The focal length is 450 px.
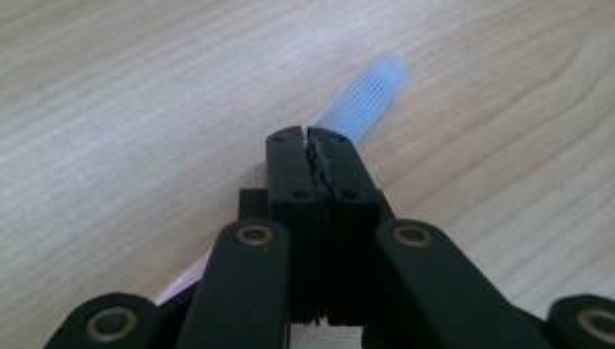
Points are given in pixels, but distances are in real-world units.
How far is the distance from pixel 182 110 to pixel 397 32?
2.47 inches

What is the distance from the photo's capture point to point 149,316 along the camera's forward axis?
5.8 centimetres

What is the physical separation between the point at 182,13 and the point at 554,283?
0.12 metres

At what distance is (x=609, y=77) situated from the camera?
5.51 inches

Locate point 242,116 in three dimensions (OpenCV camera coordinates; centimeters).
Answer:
(-1.7, -1.5, 11.3)

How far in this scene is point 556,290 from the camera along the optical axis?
12.8cm

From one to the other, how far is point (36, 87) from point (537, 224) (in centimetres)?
13.5

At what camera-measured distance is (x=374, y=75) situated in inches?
4.82

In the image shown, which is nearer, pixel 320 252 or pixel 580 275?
pixel 320 252

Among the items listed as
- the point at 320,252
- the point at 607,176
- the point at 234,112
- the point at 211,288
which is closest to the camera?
the point at 211,288

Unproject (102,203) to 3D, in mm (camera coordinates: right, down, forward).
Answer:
(-49, 7, 102)

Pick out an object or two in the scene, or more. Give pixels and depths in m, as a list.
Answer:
- slim toothbrush-like stick (360, 96): 0.121 m

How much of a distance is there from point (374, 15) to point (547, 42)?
5.3 cm

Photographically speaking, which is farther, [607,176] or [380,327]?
[607,176]

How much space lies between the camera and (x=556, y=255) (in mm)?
129

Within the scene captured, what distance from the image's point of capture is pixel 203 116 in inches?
4.34

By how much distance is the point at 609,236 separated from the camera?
5.28 inches

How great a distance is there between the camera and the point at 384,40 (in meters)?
0.12
